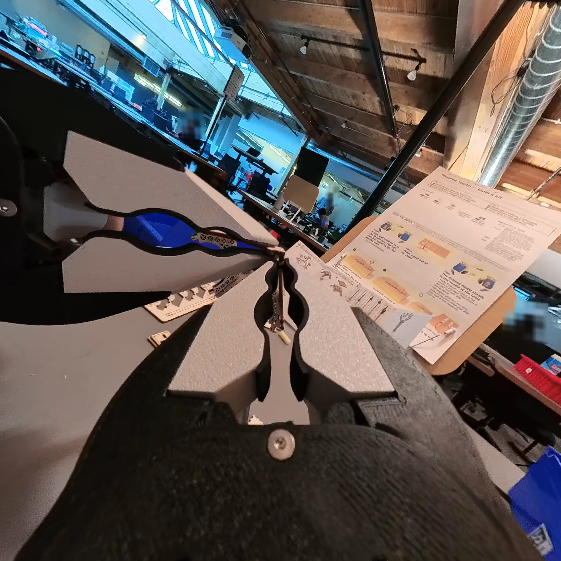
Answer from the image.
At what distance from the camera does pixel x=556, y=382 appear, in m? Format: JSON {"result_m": 1.28}
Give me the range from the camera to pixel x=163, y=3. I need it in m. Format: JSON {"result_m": 4.47}
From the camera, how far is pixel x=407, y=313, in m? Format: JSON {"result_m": 0.42}
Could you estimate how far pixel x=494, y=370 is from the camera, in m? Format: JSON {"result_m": 1.37}
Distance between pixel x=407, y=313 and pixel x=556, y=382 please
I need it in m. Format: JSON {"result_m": 1.61}
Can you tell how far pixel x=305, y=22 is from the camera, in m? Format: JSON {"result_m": 3.56}
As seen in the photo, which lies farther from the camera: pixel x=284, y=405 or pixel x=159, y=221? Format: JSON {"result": "pixel x=159, y=221"}
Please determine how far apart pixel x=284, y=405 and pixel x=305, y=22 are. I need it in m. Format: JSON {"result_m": 5.22}
